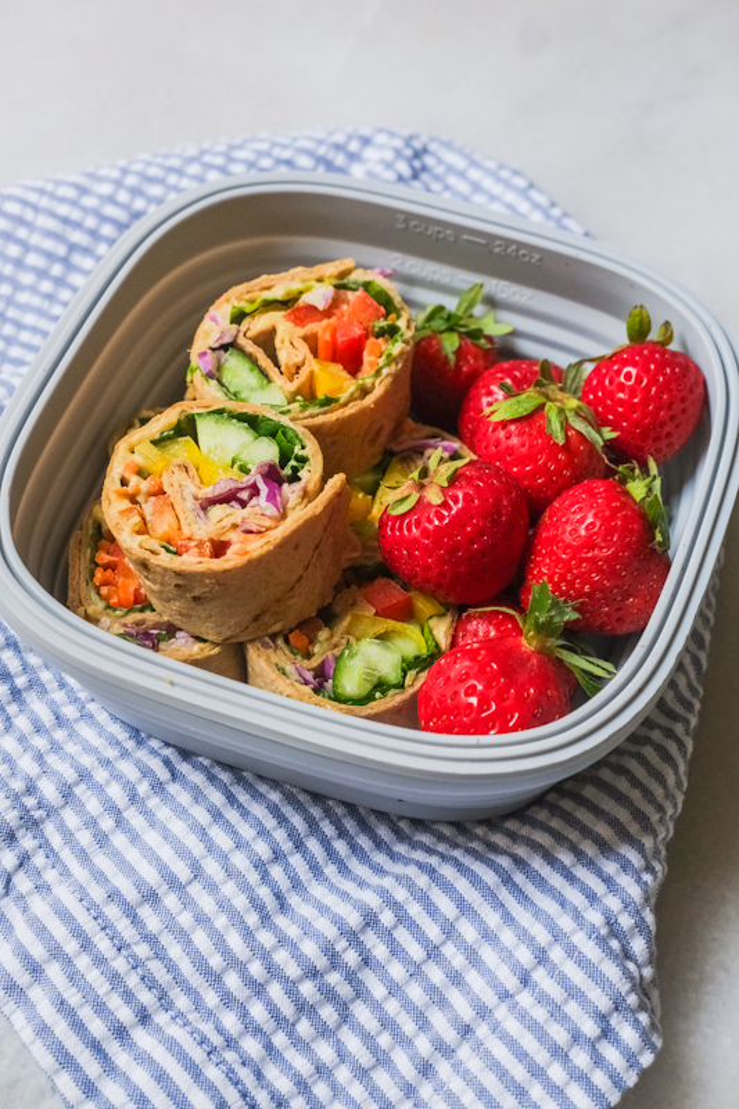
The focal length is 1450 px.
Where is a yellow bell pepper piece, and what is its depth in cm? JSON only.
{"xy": [380, 627], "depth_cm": 34.5}
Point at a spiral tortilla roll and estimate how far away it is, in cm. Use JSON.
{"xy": [219, 520], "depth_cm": 32.2}
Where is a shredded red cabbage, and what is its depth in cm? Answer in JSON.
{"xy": [250, 490], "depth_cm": 32.5}
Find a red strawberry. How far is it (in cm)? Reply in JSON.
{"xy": [509, 677], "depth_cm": 31.3}
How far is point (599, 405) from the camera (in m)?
0.352
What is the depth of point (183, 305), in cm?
38.4
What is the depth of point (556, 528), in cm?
32.9
